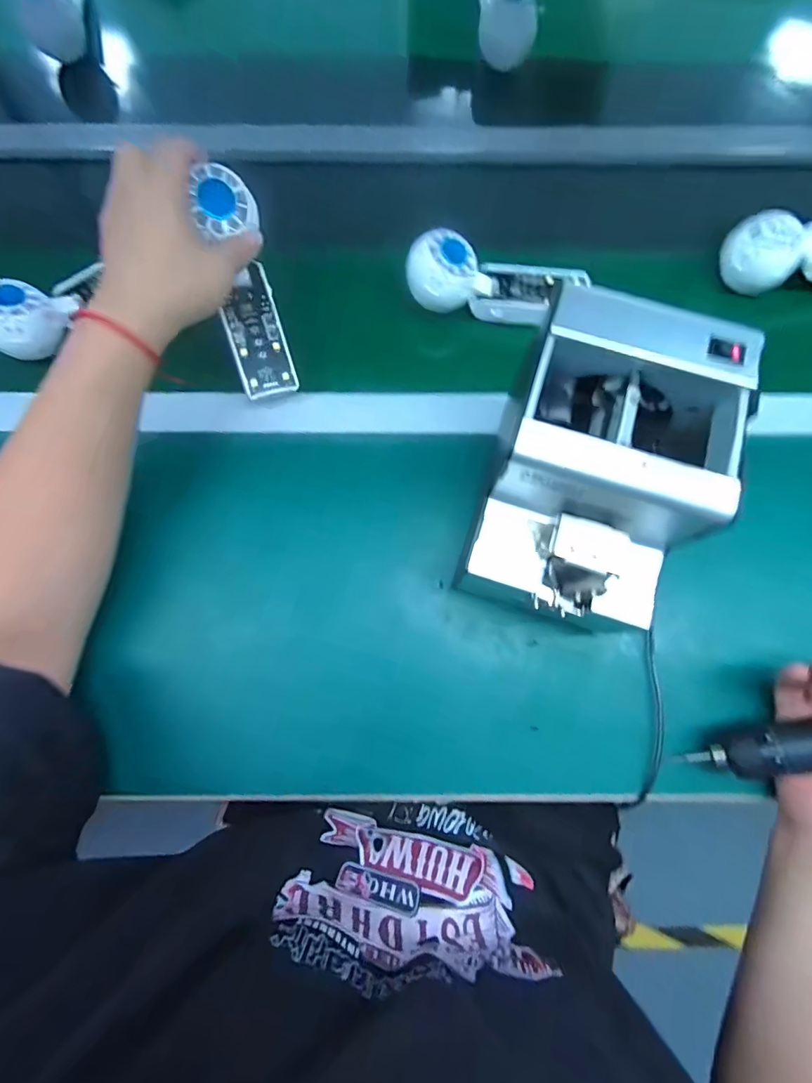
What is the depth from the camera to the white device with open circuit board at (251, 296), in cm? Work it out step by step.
Edges: (213, 163), (275, 398)
Physical span across the view ≈ 20.1 cm
Apparent span = √((275 − 213)² + (398 − 163)²) = 243 px
Focal length ≈ 450 px
Depth = focal length × physical span ÷ apparent span = 450 × 20.1 ÷ 243 = 37.2 cm
